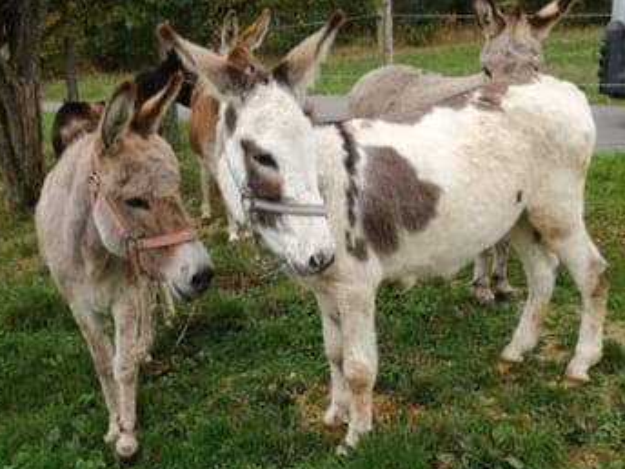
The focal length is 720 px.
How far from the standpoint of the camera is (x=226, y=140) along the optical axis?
11.7 feet

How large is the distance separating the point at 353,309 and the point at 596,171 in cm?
641

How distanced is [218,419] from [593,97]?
12.4 meters

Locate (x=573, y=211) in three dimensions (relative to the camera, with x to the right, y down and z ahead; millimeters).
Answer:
(1622, -126, 4521)

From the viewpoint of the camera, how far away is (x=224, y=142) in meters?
3.59

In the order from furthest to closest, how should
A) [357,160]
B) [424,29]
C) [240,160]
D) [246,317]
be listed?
[424,29] > [246,317] > [357,160] > [240,160]

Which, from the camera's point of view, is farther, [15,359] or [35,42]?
[35,42]

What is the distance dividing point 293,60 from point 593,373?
276 centimetres

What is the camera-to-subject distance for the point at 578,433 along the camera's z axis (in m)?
3.87

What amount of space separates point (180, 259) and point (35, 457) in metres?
1.58

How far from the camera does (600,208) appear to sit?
789 cm

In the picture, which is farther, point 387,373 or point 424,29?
point 424,29

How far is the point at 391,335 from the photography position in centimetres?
525

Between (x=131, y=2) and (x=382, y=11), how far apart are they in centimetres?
358

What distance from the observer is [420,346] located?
5132 mm

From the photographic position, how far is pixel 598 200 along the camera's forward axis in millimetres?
8117

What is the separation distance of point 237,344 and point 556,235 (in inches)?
92.4

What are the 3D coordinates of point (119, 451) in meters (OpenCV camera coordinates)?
(-1.08, 1.21, 3.86)

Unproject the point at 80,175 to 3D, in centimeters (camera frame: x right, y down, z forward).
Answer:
(-127, -31, 398)

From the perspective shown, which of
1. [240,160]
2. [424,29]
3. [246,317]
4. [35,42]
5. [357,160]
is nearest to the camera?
[240,160]

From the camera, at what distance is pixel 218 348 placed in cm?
522

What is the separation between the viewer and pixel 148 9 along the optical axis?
1266 centimetres

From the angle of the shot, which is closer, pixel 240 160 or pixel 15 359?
pixel 240 160
